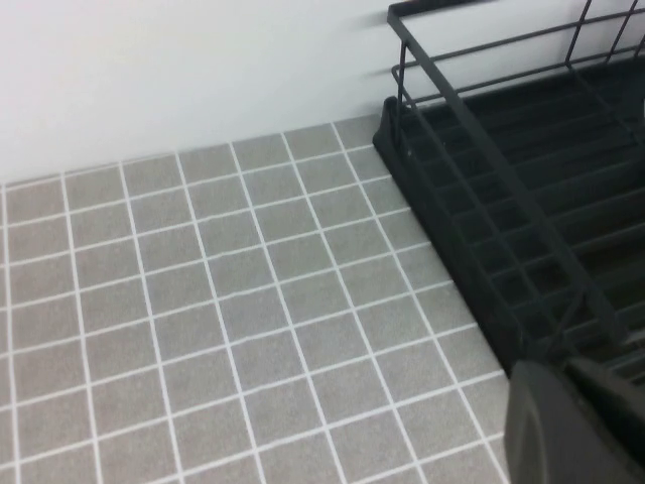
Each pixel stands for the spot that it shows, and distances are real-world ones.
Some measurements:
Question: distance pixel (392, 55) and pixel (609, 347)
Answer: Roughly 0.297 m.

Question: In this photo, does pixel (259, 379) lie less than 0.79 m from the point the shot was taken from? Return a boolean.
Answer: True

Question: Estimate how far pixel (478, 32) lies from pixel (388, 159) in the physical scene.
Answer: Straight line: 0.132 m.

Question: What is the depth value of pixel (478, 32)?
Answer: 0.533 m from the camera.

Question: Estimate the distance that separates pixel (487, 451) and pixel (259, 379).
Answer: It comes to 0.160 m.

Question: which is deeper pixel (609, 347) or pixel (392, 55)
Answer: Pixel (392, 55) is further away.

Question: For my depth test, please say which of pixel (388, 159) and pixel (487, 451) is the farther object.
Answer: Pixel (388, 159) lies farther out.

Question: how far away is pixel (354, 330) from the camera in this shot
Answer: The camera is 0.453 m from pixel (354, 330).

